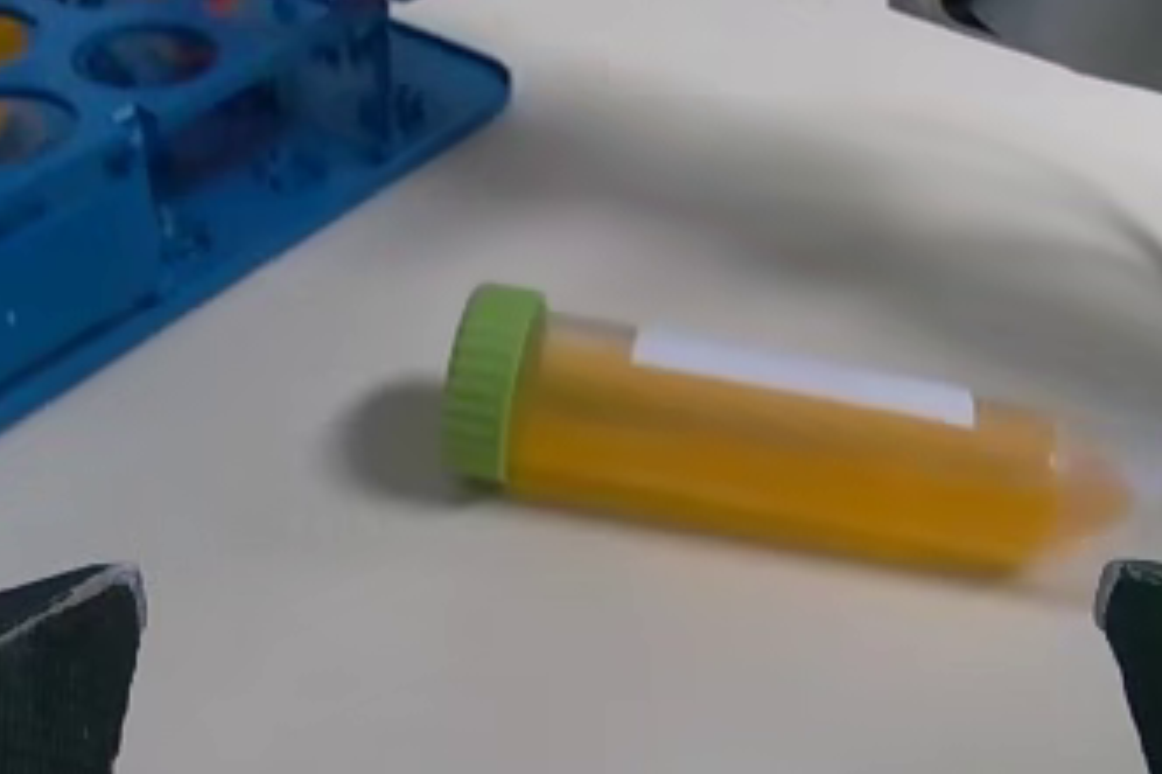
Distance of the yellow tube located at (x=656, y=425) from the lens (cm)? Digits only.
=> 23.7
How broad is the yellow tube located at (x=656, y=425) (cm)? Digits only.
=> 3.2
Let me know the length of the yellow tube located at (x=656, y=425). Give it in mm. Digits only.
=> 113
